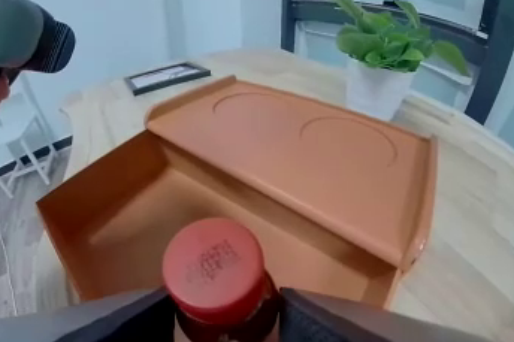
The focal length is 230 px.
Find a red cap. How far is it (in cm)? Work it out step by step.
Location: (214, 275)
Opposite edges: (163, 271), (263, 271)
Size in pixels = 263 − 163 = 100 px
Real size ≈ 2.9 cm
Depth = focal length × real size ÷ size in pixels = 230 × 2.9 ÷ 100 = 6.7 cm
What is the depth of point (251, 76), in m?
0.526
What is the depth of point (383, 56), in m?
0.259
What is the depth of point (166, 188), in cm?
23.9
